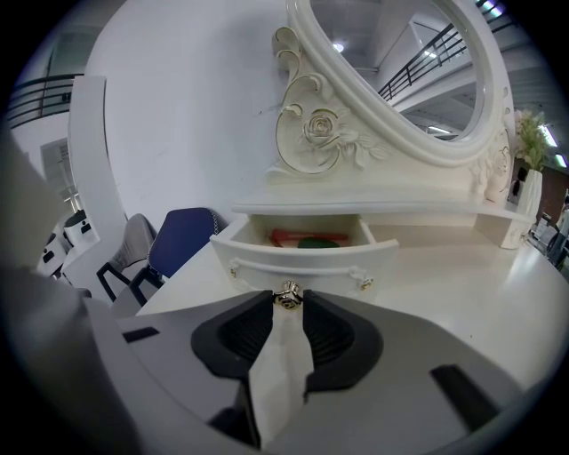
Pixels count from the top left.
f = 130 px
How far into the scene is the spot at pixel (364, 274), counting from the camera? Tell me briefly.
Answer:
Approximately 10.6 cm.
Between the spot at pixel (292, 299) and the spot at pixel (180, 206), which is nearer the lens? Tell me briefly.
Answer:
Pretty sure it's the spot at pixel (292, 299).
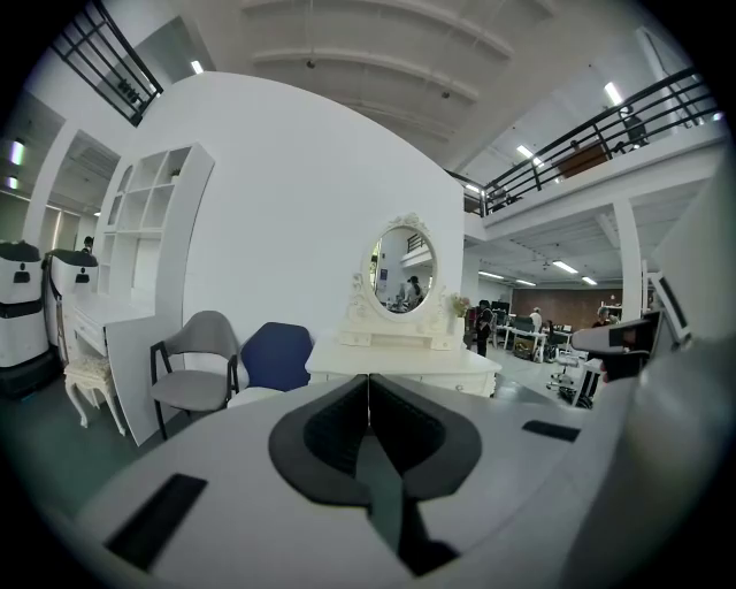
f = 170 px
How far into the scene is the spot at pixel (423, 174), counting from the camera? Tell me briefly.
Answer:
Approximately 115.9 cm.
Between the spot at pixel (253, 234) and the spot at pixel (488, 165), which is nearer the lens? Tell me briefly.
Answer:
Pretty sure it's the spot at pixel (253, 234).
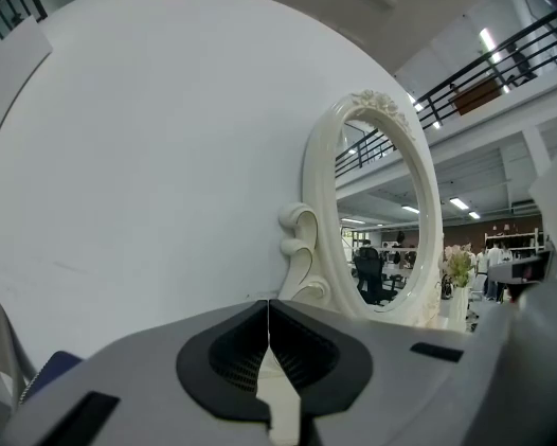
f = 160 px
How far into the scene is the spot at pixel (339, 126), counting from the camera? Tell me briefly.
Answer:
Approximately 32.2 cm.
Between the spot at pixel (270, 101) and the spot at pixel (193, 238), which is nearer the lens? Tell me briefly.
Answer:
Pretty sure it's the spot at pixel (193, 238).
